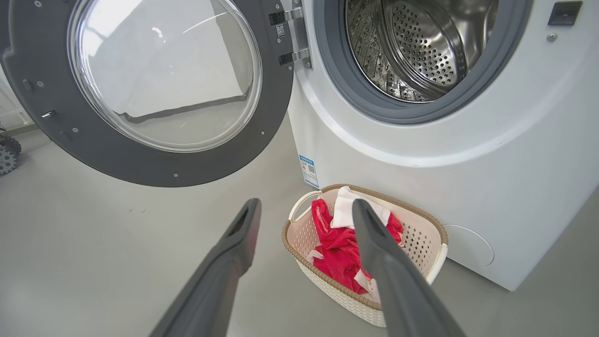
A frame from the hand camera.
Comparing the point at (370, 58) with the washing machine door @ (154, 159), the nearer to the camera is the washing machine door @ (154, 159).
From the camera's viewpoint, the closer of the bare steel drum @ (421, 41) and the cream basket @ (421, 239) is the cream basket.
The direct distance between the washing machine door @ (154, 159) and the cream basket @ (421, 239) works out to 58.4 cm.
